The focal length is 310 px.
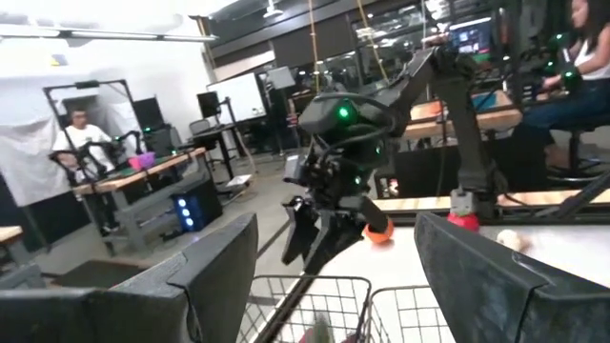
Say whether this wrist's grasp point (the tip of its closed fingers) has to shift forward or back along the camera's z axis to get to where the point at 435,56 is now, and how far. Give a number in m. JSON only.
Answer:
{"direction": "forward", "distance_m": 0.442}

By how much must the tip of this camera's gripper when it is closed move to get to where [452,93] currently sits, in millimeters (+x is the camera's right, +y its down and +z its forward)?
(282, -182, 513)

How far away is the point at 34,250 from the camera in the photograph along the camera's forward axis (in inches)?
144.17

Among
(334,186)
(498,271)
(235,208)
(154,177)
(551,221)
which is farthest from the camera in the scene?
(235,208)

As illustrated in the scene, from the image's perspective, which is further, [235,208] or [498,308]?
[235,208]

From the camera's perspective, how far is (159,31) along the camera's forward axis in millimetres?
4541

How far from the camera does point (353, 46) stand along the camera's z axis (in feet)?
15.12

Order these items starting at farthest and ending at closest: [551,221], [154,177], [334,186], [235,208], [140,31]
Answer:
[140,31]
[235,208]
[154,177]
[551,221]
[334,186]

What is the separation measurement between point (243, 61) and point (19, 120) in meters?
3.07

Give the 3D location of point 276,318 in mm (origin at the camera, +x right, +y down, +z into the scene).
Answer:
(-62, 284, 605)

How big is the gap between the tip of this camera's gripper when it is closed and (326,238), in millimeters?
272

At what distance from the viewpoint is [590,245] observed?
0.59 m

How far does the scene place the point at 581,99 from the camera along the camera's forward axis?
1.88 m

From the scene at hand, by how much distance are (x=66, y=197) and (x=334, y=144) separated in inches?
187.53

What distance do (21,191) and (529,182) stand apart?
4.81 meters

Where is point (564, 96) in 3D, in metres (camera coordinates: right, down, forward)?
(1.589, -0.481, 1.888)

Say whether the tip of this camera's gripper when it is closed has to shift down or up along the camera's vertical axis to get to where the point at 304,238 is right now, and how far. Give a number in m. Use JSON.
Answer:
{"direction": "down", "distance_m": 0.072}

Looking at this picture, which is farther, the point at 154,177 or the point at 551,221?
the point at 154,177

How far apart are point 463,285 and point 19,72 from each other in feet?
16.32

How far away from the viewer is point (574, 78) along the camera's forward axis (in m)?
1.82

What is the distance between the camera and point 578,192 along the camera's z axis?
2.199 feet

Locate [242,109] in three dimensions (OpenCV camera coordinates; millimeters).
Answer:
(-1069, -1064, 5030)

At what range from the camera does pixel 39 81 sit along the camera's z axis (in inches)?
144.06

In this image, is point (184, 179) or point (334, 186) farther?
point (184, 179)

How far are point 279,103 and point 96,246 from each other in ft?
10.26

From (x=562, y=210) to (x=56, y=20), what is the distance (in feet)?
16.60

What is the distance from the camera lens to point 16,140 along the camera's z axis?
341.9 cm
